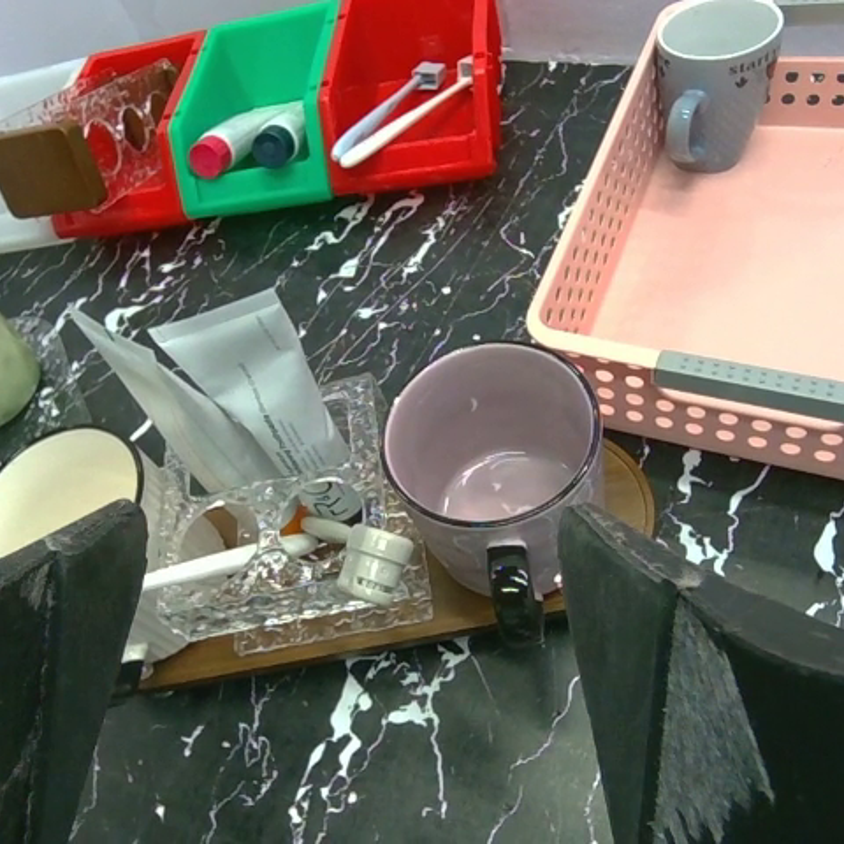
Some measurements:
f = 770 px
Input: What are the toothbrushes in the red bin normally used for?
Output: Cleaning teeth
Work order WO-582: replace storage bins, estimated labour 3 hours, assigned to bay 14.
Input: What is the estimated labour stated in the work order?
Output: The estimated labour is 3 hours.
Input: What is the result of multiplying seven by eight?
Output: Seven multiplied by eight equals fifty-six.
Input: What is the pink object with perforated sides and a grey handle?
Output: A plastic basket
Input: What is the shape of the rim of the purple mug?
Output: Round
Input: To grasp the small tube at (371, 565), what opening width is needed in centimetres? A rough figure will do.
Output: about 2 cm
